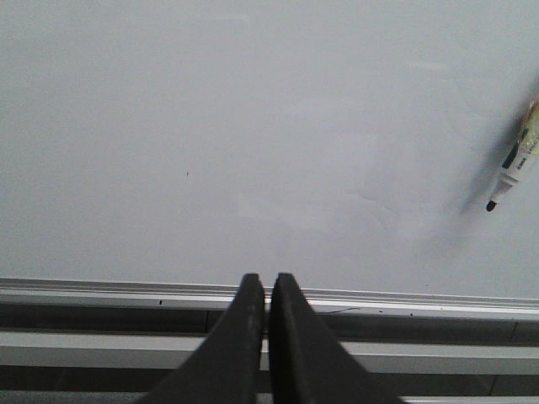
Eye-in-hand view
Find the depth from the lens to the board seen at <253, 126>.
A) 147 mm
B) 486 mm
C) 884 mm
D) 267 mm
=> D)
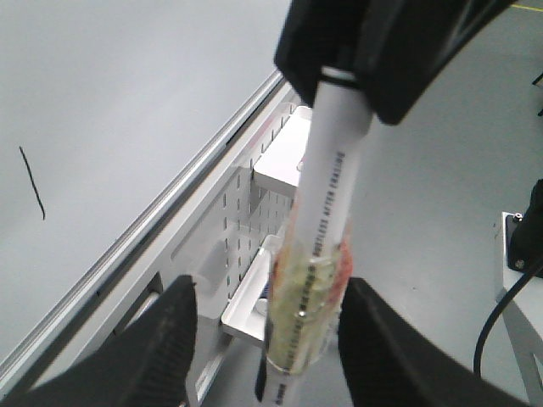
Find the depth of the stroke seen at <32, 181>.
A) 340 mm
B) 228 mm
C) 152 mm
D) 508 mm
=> B)
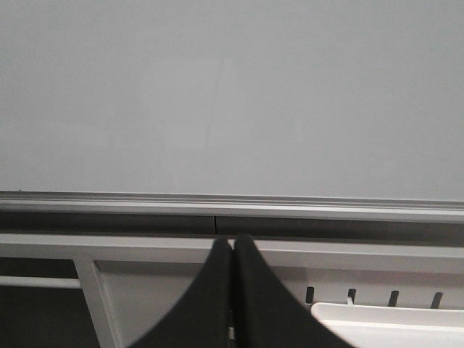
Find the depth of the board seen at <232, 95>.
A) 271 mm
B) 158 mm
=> A)
